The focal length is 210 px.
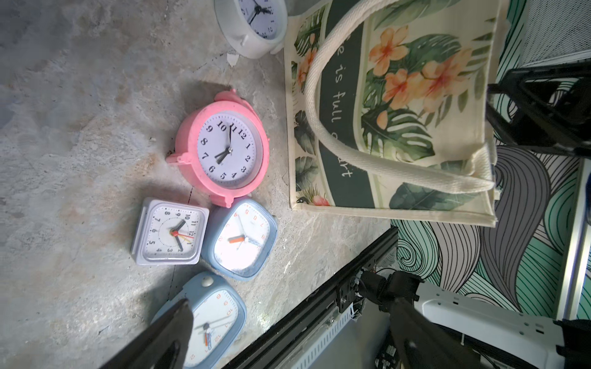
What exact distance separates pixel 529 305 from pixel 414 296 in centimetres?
42.4

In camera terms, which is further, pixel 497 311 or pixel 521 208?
pixel 521 208

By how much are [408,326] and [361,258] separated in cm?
53.4

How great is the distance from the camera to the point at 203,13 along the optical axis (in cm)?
24.8

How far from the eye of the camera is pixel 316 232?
42.7 cm

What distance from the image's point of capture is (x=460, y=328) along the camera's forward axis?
0.376 meters

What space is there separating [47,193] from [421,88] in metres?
0.328

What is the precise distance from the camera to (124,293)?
21.6 centimetres

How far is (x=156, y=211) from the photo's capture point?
0.708ft

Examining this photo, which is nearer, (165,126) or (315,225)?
(165,126)

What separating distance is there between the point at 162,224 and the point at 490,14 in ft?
1.076

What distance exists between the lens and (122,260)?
8.33 inches

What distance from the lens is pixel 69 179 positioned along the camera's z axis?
18.2 centimetres

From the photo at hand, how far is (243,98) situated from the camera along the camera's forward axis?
0.292 meters

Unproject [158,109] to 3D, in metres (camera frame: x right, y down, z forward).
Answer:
(-0.143, -0.080, 0.223)

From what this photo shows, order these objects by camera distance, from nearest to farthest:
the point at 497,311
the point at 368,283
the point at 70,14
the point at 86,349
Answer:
the point at 70,14 < the point at 86,349 < the point at 497,311 < the point at 368,283

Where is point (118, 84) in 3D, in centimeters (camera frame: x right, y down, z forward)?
(-16.7, -9.4, 19.9)

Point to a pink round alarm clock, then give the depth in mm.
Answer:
(224,153), 256 mm
